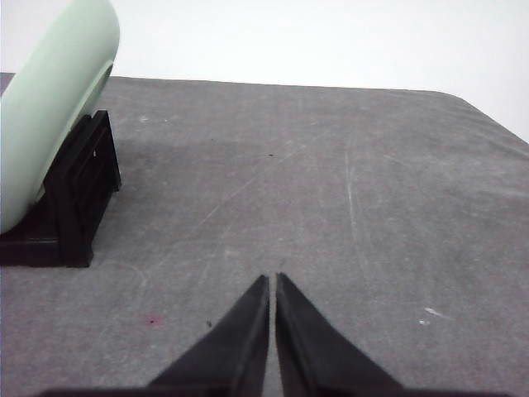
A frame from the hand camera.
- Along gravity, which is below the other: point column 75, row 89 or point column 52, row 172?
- point column 52, row 172
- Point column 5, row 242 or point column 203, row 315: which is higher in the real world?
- point column 5, row 242
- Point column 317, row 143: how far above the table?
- 0 mm
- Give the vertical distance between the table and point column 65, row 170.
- 79 mm
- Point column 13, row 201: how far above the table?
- 73 mm
